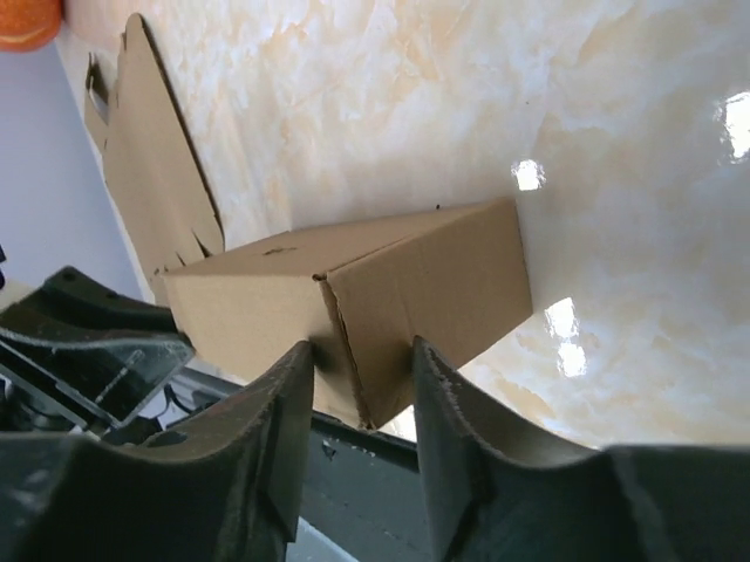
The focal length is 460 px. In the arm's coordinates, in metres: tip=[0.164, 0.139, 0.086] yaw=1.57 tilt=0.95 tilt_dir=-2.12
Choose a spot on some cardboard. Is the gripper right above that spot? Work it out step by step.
Cardboard: pixel (355, 287)
Spot straight below the gripper: (363, 347)
Gap right in the image: about 0.002 m
Gap up in the image: about 0.024 m
Image right, in the arm's axes = (cos(yaw), sin(yaw)) = (cos(1.57), sin(1.57)) = (0.001, 1.000)
Image up, in the arm's axes = (-sin(yaw), cos(yaw)) = (-1.000, 0.001)
Move = gap right * image right + gap up * image up = 0.002 * (0.001, 1.000) + 0.024 * (-1.000, 0.001) = (-0.024, 0.002) m
Goal = tip + move = (0.164, 0.139) + (-0.024, 0.002) = (0.140, 0.141) m
Length of the move = sqrt((-0.024)^2 + 0.002^2) = 0.024 m
Lined up (within 0.02 m)? 0.024 >= 0.02, so no
